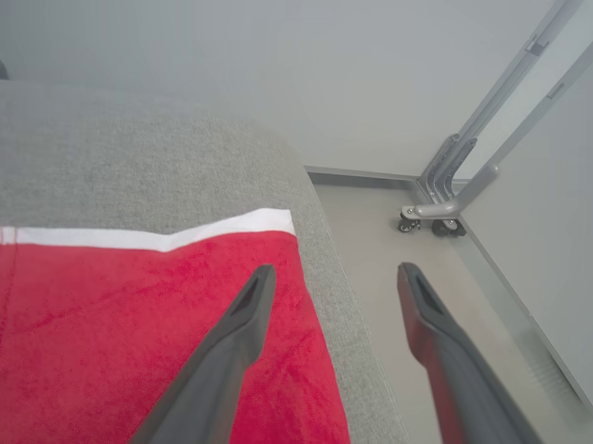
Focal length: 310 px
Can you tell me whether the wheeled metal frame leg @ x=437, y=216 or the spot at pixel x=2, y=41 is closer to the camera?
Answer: the spot at pixel x=2, y=41
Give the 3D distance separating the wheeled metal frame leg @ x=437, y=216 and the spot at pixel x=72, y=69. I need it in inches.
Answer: ~32.1 in
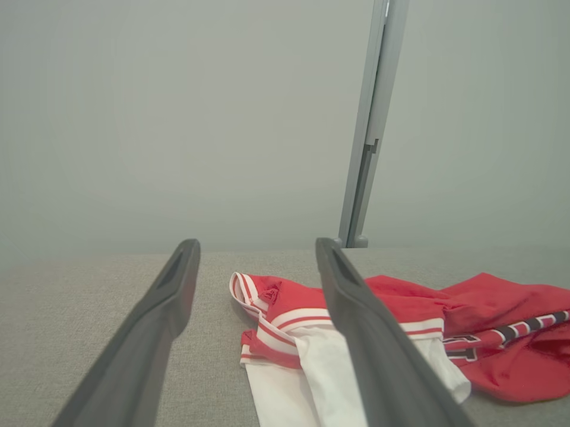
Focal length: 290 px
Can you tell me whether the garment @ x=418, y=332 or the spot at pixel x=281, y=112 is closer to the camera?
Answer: the garment @ x=418, y=332
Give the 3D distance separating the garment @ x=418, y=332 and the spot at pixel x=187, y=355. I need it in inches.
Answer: ~8.3 in
